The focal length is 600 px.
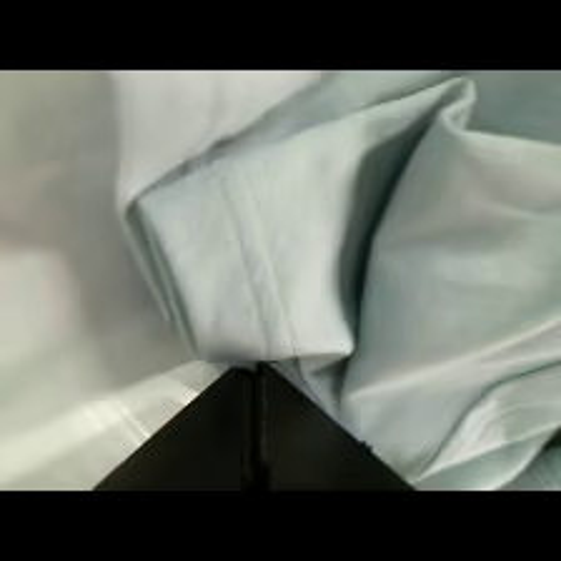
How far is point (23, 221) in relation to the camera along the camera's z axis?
0.367 ft

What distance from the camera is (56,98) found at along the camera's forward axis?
0.10m

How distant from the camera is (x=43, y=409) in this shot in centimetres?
13.6

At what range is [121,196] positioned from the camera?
0.402 feet

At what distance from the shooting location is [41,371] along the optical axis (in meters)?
0.13

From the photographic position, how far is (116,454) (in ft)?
0.52

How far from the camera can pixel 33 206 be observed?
0.11 metres

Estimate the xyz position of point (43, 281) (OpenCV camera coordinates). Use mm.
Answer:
(-44, -2, 121)

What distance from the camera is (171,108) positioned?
120mm

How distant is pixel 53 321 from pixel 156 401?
42 millimetres

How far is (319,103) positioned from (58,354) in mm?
80

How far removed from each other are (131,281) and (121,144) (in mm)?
32

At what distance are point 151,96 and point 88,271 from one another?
3.8 centimetres

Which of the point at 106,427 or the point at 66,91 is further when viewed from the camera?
the point at 106,427

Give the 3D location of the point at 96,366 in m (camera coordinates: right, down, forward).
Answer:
(-0.039, 0.018, 0.141)

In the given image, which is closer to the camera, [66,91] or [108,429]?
[66,91]

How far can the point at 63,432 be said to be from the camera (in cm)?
14.4

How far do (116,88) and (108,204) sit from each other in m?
0.02

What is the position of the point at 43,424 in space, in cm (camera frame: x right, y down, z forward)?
(-5.0, 3.1, 13.8)
